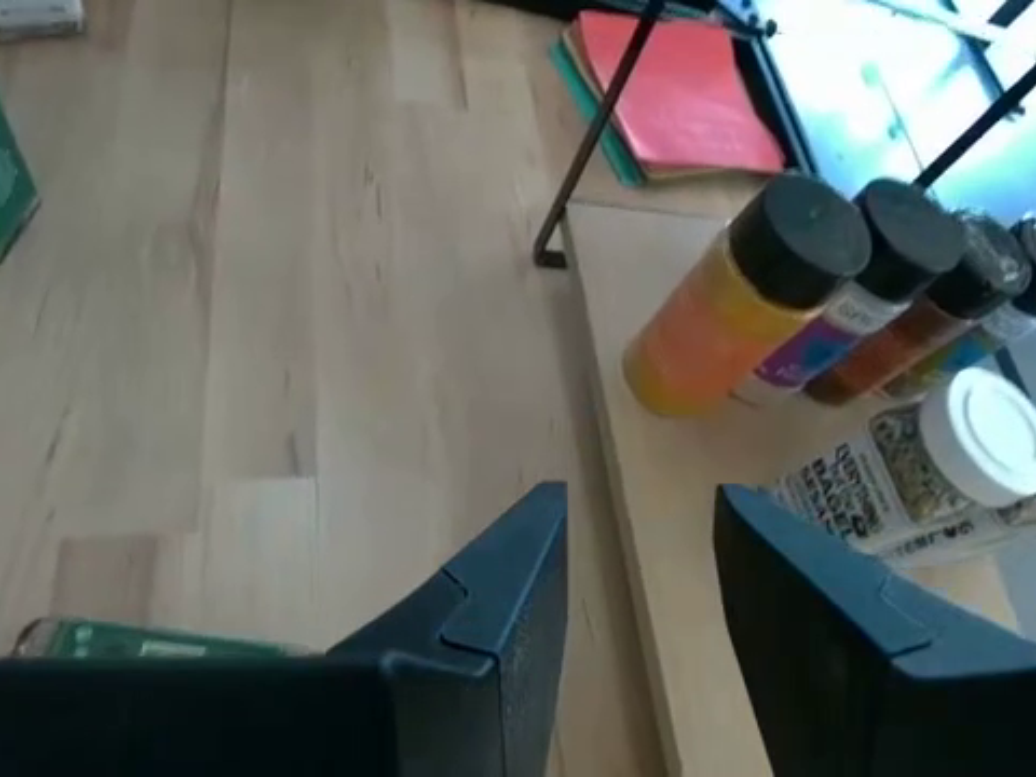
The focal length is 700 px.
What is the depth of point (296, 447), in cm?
29.3
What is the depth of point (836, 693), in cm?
6.7
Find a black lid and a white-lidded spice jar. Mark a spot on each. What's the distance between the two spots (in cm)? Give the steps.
Black lid: pixel (799, 238), depth ≈ 22.8 cm
White-lidded spice jar: pixel (948, 456), depth ≈ 22.0 cm
Difference across the image ≈ 8.3 cm
Depth difference = 22.8 - 22.0 = 0.8 cm
Distance = sqrt(difference across the image^2 + depth difference^2) = sqrt(8.3^2 + 0.8^2) = 8.3 cm
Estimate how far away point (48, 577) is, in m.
0.241
